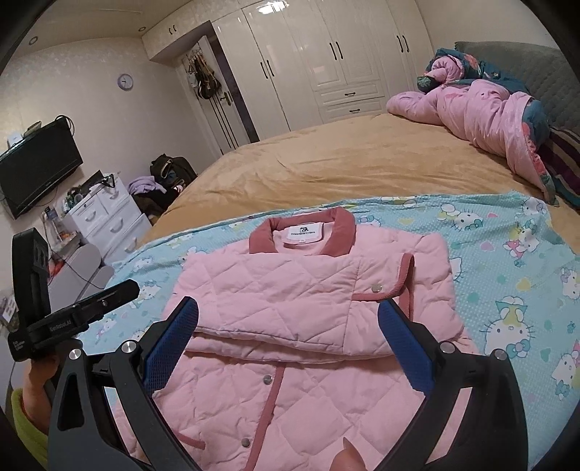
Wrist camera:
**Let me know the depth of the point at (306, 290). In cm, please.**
30.0 cm

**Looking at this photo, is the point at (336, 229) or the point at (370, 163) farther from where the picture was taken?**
the point at (370, 163)

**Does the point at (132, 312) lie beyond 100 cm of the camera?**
no

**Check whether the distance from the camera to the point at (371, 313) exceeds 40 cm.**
no

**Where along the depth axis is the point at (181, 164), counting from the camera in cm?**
208.5 cm

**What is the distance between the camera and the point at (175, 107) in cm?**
242.2 cm

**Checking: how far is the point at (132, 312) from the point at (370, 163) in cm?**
90.0 cm

